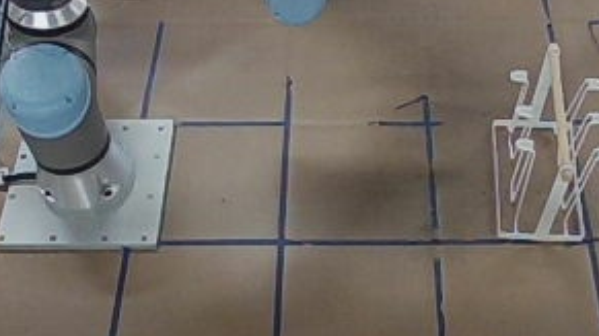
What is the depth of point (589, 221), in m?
1.19
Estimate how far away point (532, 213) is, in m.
1.20
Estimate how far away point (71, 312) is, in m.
1.12
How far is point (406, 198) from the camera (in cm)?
122.0
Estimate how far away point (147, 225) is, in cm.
118.4
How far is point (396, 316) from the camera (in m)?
1.12
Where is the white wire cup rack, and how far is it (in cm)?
(540, 174), 122.9 cm
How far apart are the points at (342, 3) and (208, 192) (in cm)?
48.9
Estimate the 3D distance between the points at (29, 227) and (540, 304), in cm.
79.0
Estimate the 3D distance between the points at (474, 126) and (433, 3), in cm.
31.1
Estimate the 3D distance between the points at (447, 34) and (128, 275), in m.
0.72
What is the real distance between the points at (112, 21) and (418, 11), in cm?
57.5
